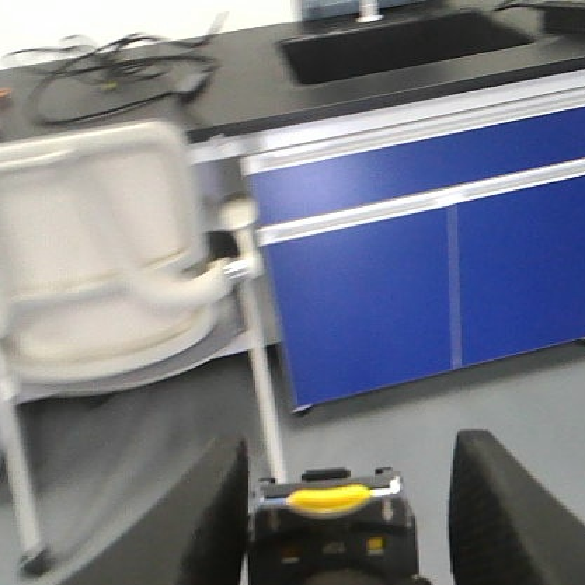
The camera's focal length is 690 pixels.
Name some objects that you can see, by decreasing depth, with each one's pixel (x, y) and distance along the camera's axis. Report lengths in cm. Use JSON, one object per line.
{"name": "black sink", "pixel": [386, 45], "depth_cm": 161.8}
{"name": "black cable", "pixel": [117, 63], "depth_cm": 158.4}
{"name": "blue cabinet", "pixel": [361, 307], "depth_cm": 147.0}

